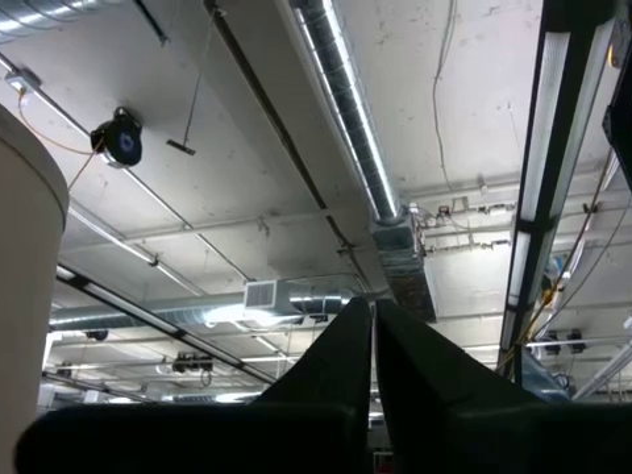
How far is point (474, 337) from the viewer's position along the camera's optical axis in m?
4.058

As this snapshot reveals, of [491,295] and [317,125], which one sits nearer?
[317,125]

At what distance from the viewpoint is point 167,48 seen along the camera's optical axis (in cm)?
188.3

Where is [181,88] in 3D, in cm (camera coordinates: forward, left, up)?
(206.1, 64.1, 70.7)

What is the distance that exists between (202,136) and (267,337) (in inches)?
93.12

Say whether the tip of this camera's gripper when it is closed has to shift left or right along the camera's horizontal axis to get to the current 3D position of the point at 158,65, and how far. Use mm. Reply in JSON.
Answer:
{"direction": "left", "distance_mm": 725}

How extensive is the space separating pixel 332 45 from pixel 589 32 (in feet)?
2.793

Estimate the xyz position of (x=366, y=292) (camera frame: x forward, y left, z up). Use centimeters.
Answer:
(362.8, -43.8, -47.9)

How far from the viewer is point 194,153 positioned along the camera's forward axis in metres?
2.402

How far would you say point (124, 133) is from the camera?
7.318 ft

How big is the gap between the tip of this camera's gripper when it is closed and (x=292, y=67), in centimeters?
199.8

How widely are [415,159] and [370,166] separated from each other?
1.073ft

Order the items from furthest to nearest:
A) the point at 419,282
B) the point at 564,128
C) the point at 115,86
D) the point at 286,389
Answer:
1. the point at 419,282
2. the point at 115,86
3. the point at 564,128
4. the point at 286,389

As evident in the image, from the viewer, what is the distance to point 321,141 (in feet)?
7.575

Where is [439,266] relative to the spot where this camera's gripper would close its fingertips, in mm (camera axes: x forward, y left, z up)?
(3050, -913, -203)

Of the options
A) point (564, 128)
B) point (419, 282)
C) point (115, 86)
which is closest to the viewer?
point (564, 128)

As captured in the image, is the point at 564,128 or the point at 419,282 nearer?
the point at 564,128

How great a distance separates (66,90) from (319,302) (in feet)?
7.257

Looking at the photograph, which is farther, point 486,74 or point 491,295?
point 491,295

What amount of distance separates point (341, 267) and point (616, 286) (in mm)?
2199

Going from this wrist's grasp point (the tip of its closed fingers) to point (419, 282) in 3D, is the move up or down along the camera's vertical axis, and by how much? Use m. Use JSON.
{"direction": "down", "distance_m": 0.318}

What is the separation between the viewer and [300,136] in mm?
2280

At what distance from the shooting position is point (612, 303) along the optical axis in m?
3.466

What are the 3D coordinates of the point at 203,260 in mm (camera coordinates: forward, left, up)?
(3315, 860, -178)

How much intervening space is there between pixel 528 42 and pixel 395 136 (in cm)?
72.8

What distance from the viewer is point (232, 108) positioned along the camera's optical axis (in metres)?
2.145

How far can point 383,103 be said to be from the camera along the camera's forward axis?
6.723 ft
